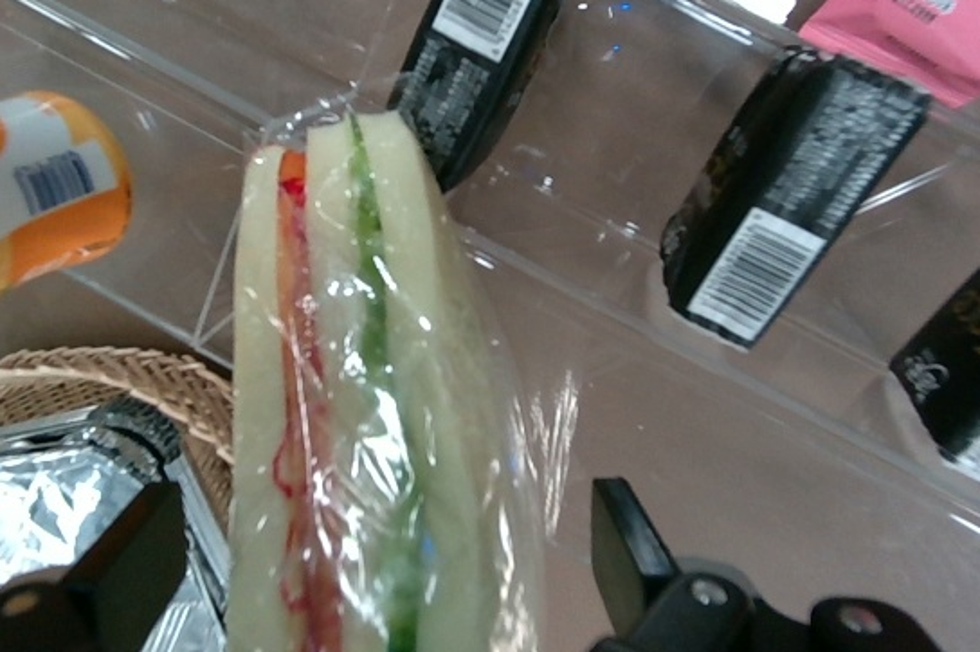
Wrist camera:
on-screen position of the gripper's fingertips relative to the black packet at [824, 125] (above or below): Below
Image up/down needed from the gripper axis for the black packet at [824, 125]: Up
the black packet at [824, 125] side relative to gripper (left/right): Right
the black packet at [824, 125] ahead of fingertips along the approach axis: 0.017 meters
